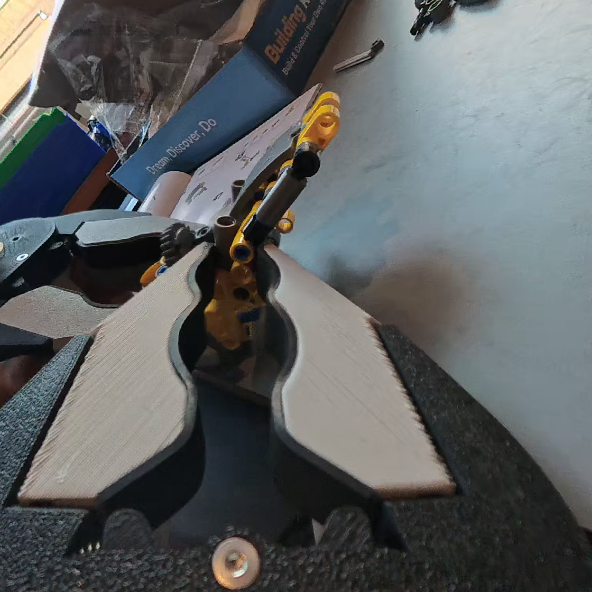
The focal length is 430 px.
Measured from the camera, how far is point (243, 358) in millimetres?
173

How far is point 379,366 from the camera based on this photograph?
0.089m

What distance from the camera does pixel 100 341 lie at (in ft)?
0.287

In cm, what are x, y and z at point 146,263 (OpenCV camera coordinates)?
(-8.1, -1.7, 21.4)

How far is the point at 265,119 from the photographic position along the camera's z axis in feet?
1.195

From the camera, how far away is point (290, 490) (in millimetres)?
76

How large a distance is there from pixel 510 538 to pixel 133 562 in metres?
0.050

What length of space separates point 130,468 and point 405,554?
4.0cm

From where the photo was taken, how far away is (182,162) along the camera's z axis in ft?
1.479

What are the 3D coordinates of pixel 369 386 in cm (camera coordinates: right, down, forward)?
(1.3, 1.7, 8.5)

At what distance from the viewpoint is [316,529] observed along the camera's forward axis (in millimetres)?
107

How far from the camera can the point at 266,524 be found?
12.1 cm

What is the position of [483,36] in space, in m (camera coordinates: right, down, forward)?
(0.075, -0.109, 0.190)

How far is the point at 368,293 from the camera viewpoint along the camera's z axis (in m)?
0.145
